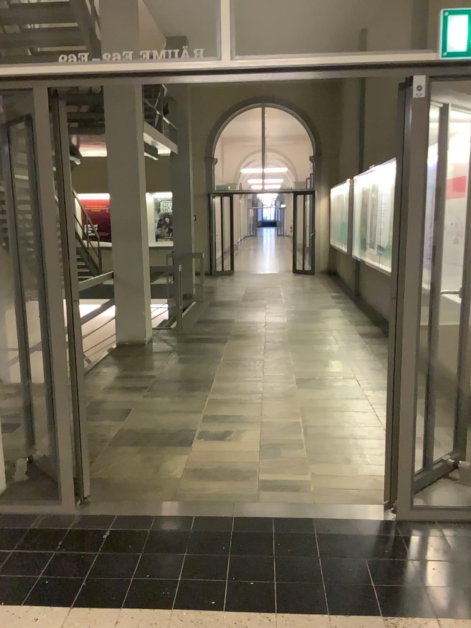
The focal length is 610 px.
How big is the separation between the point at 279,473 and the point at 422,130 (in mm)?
2050

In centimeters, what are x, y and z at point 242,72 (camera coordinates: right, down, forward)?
(3, -108, 275)

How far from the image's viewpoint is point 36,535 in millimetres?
2903

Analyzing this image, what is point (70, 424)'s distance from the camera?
10.1 feet

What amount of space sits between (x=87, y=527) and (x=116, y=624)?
81 centimetres

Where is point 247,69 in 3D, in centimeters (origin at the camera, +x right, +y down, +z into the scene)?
(5, -110, 276)

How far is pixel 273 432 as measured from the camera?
4.28 metres

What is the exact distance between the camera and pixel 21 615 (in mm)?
2282

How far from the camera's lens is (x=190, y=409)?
15.7 feet

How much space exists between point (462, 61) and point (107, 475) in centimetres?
284

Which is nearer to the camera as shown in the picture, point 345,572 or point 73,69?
point 345,572

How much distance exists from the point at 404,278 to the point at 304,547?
4.37ft

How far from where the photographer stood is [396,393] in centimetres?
298

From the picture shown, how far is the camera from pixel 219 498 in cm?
329

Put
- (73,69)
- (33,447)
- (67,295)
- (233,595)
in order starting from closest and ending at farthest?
(233,595) → (73,69) → (67,295) → (33,447)

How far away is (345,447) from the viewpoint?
3.99 m

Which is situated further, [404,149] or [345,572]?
[404,149]

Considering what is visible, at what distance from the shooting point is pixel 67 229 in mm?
3084

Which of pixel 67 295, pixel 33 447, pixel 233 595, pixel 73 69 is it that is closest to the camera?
pixel 233 595

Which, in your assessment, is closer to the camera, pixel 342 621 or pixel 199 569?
pixel 342 621

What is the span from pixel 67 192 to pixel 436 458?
101 inches

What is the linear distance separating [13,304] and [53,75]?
1408mm

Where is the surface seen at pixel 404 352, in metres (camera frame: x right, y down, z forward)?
(0.81, 0.19, 2.93)
